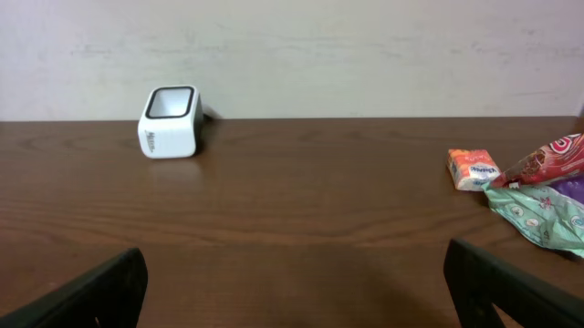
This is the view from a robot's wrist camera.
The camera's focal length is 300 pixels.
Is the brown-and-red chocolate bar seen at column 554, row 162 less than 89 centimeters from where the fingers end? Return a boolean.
True

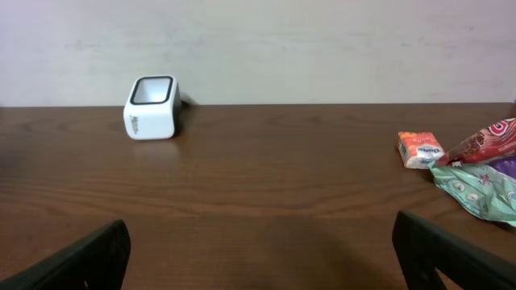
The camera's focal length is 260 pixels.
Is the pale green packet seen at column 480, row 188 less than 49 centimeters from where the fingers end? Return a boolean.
True

